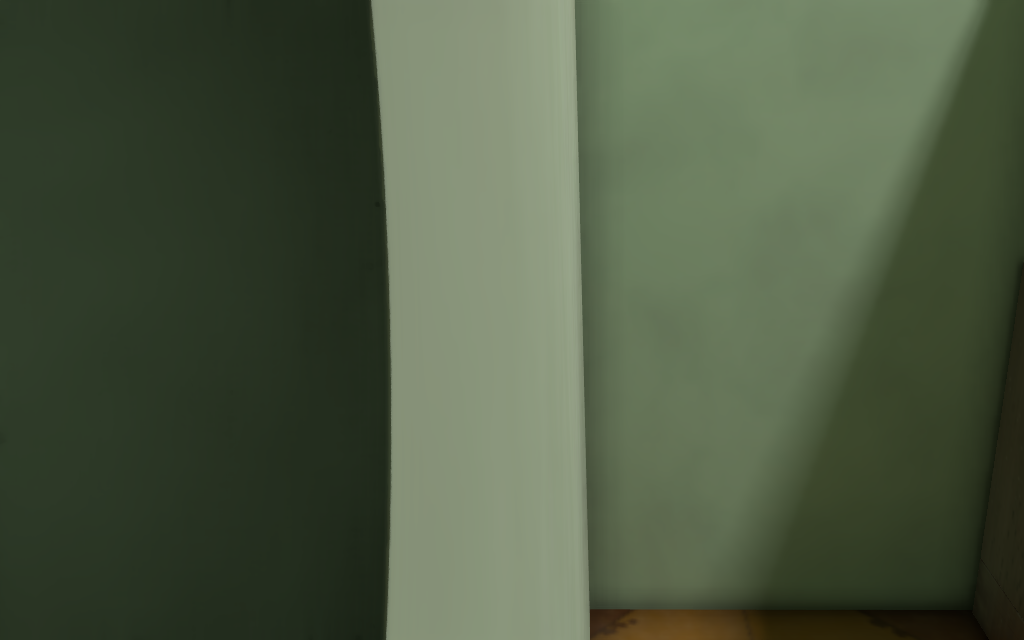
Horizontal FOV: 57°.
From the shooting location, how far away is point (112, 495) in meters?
0.204

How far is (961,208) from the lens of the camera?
859 mm

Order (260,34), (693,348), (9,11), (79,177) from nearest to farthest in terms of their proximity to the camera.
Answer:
1. (9,11)
2. (79,177)
3. (260,34)
4. (693,348)

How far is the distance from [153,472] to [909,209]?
796 millimetres

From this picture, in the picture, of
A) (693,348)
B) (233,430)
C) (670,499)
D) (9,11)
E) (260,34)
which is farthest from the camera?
(670,499)

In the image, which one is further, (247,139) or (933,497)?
(933,497)

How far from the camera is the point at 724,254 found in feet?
2.918

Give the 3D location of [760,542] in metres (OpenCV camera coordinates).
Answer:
(0.265, 0.237, 0.996)

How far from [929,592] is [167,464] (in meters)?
0.974

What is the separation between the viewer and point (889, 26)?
809 millimetres

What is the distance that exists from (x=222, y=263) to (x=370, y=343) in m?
0.184

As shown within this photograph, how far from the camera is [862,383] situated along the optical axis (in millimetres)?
926

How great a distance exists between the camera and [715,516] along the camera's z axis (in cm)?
98.9

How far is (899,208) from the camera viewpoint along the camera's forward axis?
2.832 feet

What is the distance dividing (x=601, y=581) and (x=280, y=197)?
0.799 m

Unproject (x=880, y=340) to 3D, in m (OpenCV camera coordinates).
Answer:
(0.359, 0.020, 0.909)

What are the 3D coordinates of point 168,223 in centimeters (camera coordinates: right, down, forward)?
(-8.6, -2.4, 23.5)

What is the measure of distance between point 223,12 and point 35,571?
169 mm

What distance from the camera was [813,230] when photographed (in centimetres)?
87.6

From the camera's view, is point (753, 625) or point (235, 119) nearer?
point (235, 119)

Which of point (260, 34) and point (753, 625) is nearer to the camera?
point (260, 34)

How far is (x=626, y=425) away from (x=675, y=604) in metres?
0.227

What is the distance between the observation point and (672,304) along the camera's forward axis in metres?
0.910
